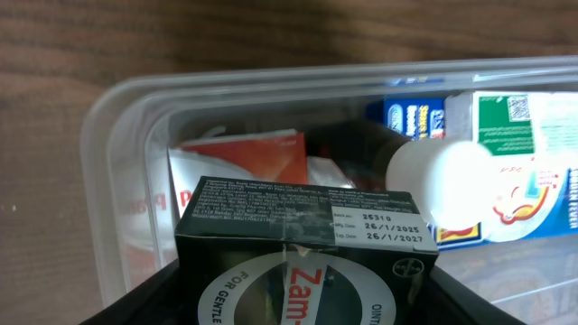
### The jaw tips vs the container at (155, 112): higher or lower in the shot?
lower

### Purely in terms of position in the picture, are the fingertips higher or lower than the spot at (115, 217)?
lower

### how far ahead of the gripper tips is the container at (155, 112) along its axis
94 mm

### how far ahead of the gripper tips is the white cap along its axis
7 mm

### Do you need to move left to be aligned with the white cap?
nope

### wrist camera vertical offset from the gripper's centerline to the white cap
33 mm up

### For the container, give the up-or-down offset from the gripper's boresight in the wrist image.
24 mm up

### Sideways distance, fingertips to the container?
78 mm left

